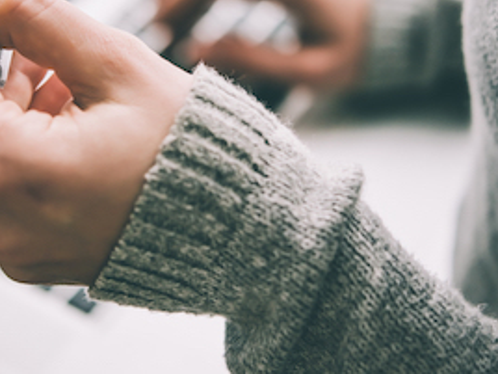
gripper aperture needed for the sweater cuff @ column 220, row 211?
around 10.0 cm
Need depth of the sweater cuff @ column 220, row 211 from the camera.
around 33.6 cm
